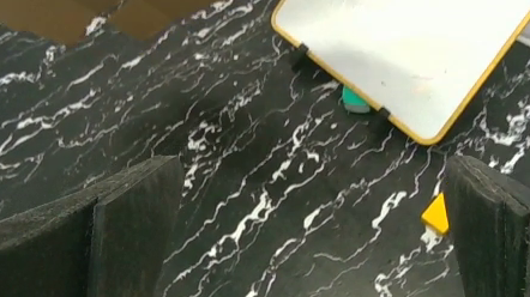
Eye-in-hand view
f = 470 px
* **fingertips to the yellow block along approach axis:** 13.8 cm
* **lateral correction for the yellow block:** right
